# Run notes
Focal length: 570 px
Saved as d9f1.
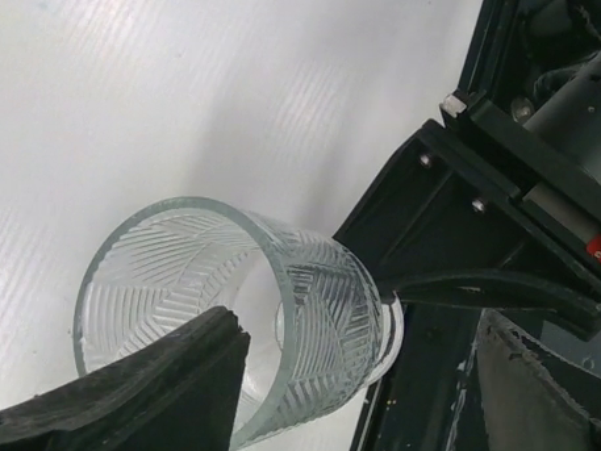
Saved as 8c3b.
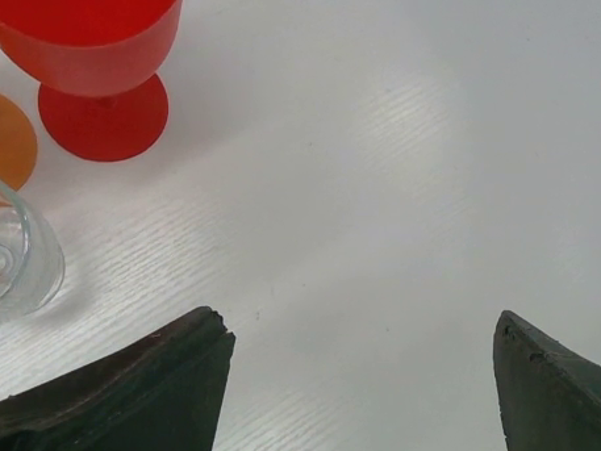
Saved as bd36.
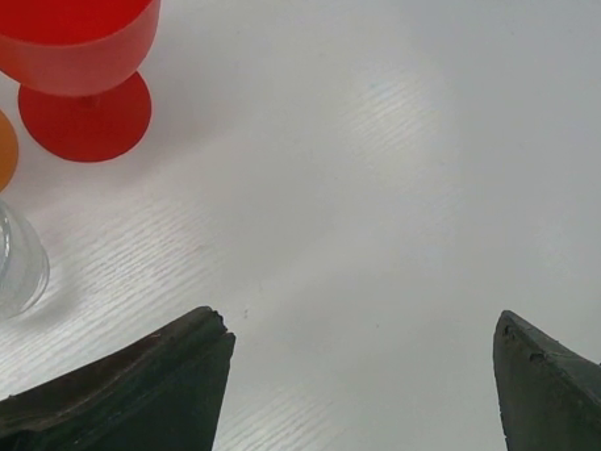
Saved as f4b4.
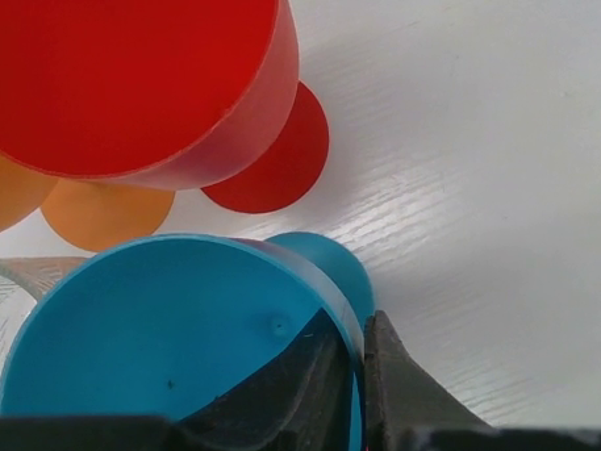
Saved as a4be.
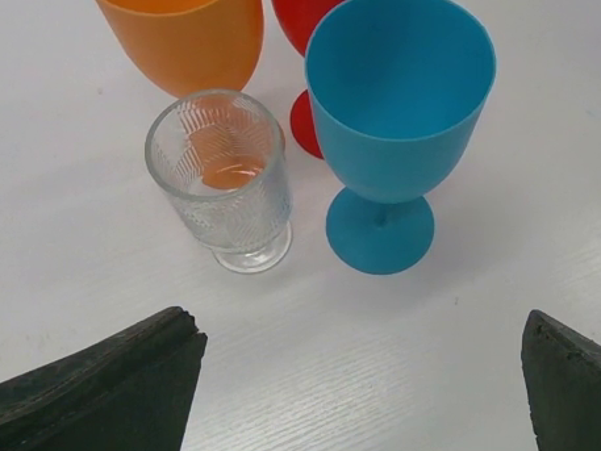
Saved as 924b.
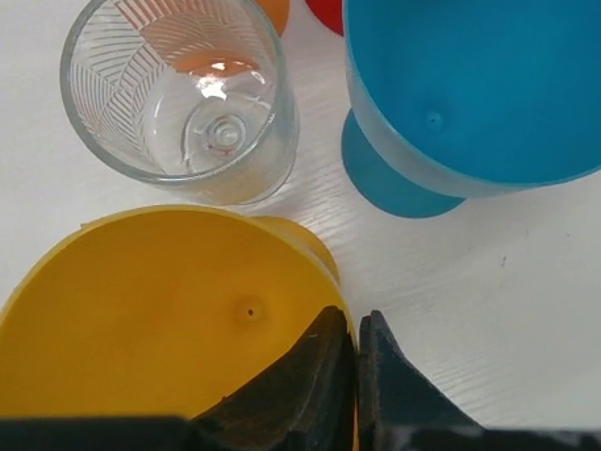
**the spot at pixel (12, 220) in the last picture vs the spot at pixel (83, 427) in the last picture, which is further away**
spot at pixel (12, 220) in the last picture

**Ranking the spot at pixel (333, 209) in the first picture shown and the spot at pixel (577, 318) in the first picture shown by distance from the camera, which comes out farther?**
spot at pixel (333, 209) in the first picture shown

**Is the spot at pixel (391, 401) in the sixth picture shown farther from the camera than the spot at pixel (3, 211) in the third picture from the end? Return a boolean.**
false

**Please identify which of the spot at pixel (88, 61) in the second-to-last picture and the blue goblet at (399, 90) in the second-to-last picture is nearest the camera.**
blue goblet at (399, 90) in the second-to-last picture

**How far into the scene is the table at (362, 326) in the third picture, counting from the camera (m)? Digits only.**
0.392

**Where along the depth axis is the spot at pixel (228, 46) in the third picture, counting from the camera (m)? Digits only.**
0.405

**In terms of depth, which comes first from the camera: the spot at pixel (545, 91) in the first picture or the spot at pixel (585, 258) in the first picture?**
spot at pixel (585, 258) in the first picture

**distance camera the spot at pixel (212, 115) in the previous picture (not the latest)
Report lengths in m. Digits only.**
0.323

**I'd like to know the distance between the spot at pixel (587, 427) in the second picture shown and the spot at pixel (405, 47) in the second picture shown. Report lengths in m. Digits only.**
0.397

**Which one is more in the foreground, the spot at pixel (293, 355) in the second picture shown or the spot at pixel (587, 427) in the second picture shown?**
spot at pixel (587, 427) in the second picture shown

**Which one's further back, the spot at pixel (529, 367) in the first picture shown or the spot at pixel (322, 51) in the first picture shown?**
spot at pixel (322, 51) in the first picture shown

